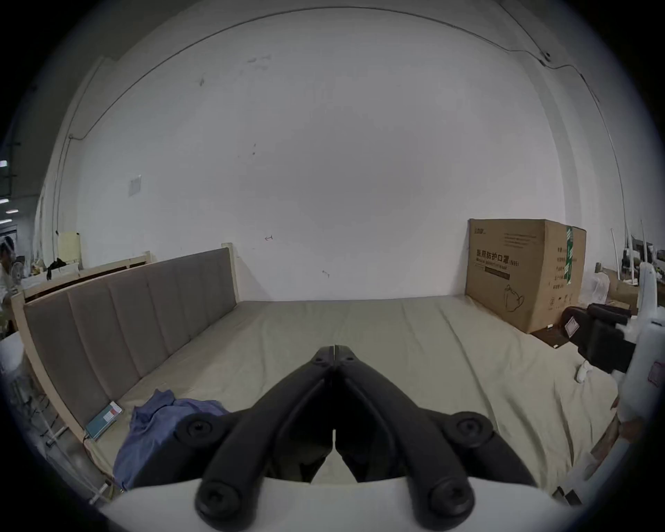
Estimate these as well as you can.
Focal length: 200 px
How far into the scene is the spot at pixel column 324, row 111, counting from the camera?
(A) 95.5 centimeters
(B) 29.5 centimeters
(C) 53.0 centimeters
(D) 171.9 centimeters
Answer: (A) 95.5 centimeters
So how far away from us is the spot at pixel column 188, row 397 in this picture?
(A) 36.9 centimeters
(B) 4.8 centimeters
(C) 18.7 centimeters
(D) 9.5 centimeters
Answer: (A) 36.9 centimeters
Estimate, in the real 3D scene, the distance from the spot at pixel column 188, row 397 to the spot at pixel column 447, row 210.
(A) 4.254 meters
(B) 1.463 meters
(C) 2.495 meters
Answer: (B) 1.463 meters
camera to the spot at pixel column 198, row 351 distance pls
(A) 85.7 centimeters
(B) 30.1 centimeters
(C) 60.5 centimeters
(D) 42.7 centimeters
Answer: (C) 60.5 centimeters
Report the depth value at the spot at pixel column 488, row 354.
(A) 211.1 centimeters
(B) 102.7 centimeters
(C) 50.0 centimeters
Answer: (C) 50.0 centimeters
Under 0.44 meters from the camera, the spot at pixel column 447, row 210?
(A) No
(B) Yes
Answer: (A) No
